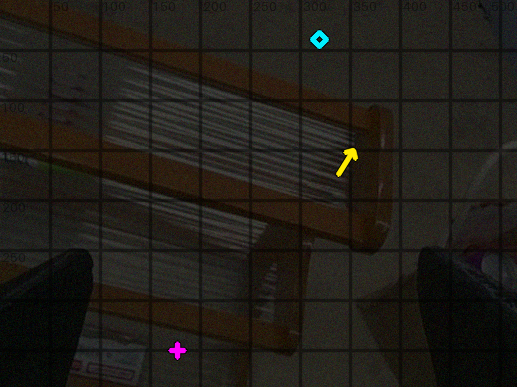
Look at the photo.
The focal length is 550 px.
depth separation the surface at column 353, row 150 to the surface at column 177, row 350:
19 cm.
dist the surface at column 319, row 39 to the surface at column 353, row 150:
48 cm.
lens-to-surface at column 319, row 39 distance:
81 cm.
